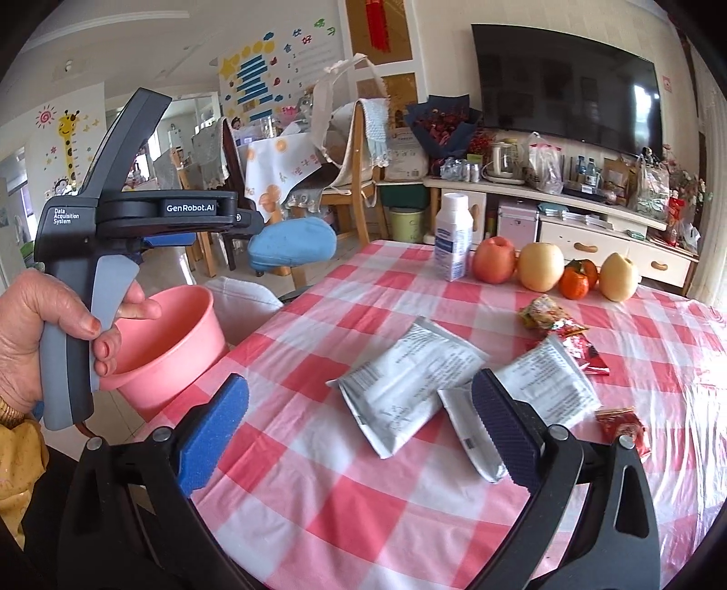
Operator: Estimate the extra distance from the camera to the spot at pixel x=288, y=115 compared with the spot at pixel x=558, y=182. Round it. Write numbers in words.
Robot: thirty-two centimetres
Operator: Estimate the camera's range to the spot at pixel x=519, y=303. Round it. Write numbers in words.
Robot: thirty-six centimetres
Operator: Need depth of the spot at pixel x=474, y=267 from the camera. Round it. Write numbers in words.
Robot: forty-two centimetres
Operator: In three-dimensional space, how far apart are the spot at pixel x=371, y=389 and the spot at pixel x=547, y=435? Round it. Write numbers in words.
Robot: eighteen centimetres
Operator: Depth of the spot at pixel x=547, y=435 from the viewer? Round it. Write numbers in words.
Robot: six centimetres
